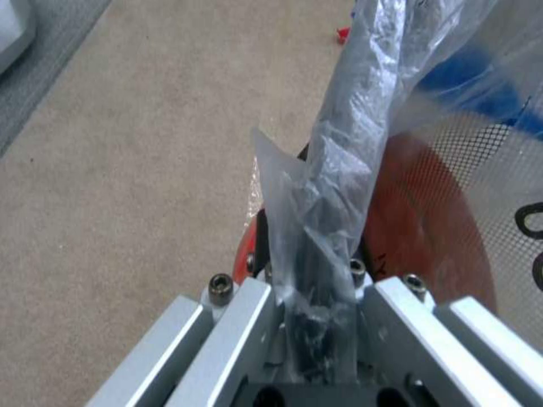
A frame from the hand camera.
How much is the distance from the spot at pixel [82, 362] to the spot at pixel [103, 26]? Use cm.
70.7 centimeters

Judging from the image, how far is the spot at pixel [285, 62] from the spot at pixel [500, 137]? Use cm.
68.9 centimeters

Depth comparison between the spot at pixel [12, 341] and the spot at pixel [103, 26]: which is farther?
the spot at pixel [103, 26]

